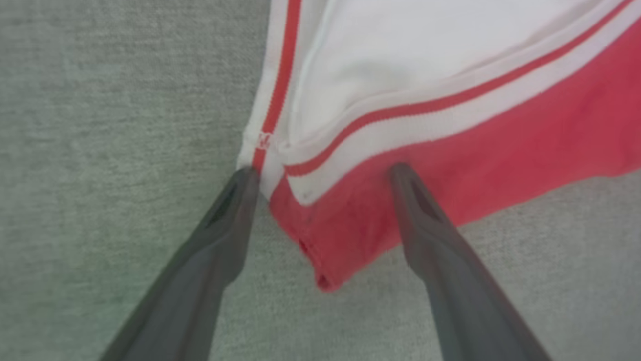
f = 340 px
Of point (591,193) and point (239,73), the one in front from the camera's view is point (239,73).
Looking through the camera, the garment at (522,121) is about 4.3 inches away.
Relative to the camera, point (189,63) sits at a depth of 3.6 inches.
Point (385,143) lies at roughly 4.1 inches from the camera.
